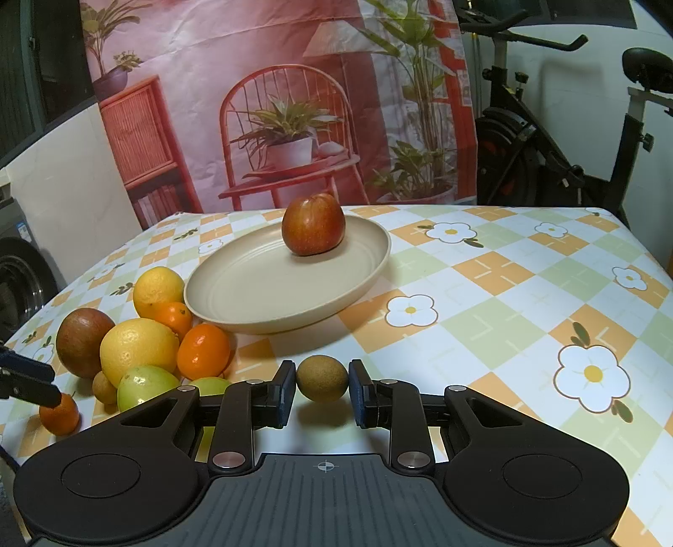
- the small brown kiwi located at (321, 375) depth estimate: 130 mm
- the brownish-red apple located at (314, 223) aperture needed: 64 mm
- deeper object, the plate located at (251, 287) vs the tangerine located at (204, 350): The plate
